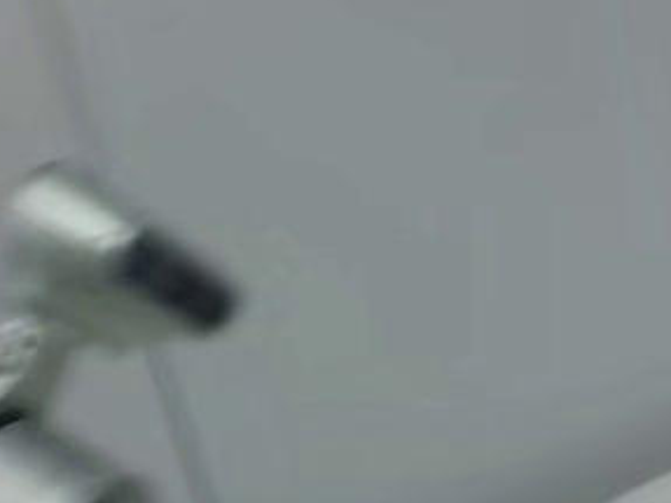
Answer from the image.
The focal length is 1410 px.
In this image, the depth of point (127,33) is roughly 805 millimeters.
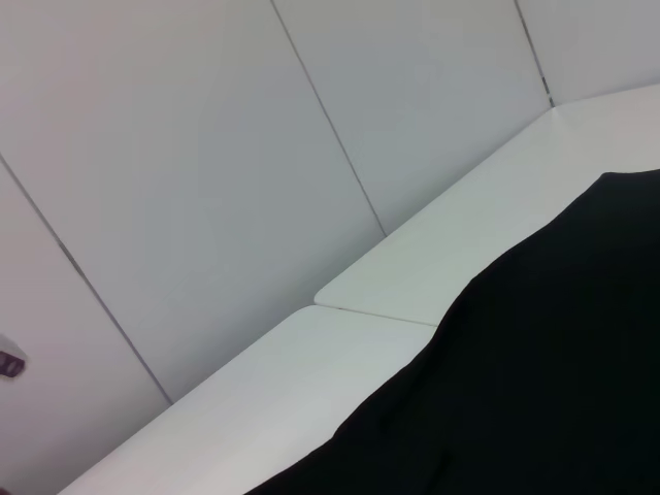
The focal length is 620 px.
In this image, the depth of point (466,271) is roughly 690 millimeters.
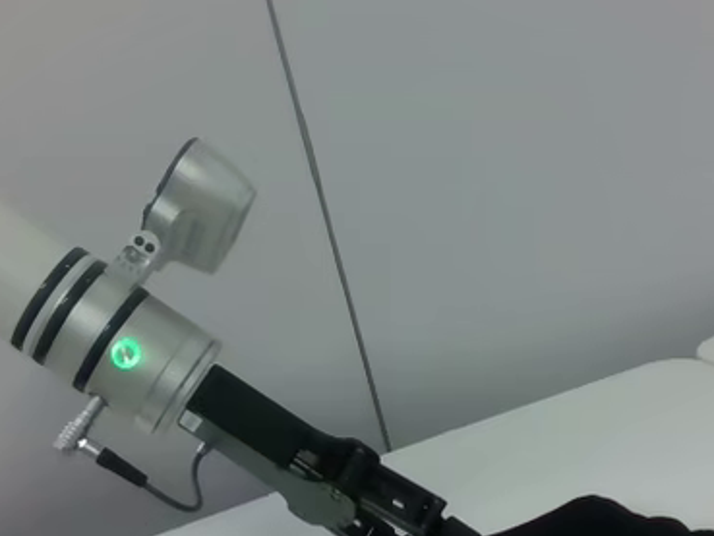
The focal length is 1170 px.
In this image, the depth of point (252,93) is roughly 797 millimeters.
